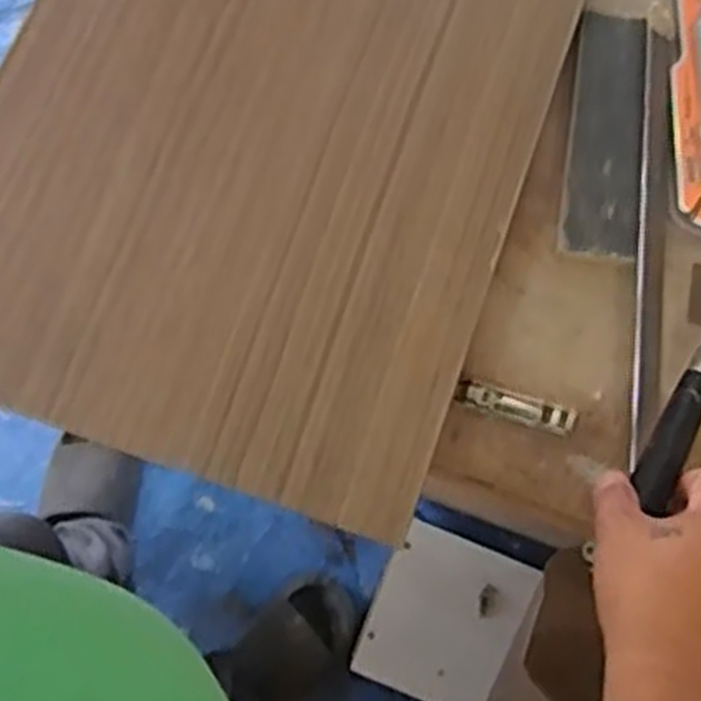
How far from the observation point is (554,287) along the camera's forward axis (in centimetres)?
61.9

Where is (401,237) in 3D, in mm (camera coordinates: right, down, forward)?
(31, -69, 597)

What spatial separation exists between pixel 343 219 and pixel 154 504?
81.8 cm

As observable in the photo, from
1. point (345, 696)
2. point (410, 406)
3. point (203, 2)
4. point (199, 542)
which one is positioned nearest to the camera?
point (410, 406)

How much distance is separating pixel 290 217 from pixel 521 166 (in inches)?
5.80

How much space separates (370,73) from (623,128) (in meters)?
0.172

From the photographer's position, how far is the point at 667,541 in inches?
18.86

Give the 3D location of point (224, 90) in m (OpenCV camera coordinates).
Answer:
(-0.081, -0.167, 0.628)

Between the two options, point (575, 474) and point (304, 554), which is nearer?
point (575, 474)

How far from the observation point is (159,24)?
25.19 inches

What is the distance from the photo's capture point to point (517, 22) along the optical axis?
629 millimetres

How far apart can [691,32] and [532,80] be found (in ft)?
0.390

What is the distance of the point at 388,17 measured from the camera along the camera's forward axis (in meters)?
0.629

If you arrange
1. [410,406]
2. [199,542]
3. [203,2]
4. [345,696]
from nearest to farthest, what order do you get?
1. [410,406]
2. [203,2]
3. [345,696]
4. [199,542]

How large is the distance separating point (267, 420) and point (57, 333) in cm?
13.6

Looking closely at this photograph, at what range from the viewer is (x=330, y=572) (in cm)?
132.4

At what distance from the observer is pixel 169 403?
23.45 inches

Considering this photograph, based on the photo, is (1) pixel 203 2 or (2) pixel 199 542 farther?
(2) pixel 199 542

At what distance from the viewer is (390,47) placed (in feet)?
2.051

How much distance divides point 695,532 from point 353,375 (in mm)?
210

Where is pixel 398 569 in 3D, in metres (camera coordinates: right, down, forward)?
(0.058, 0.252, 1.176)

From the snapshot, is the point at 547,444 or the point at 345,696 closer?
the point at 547,444

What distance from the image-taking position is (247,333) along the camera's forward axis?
0.598m
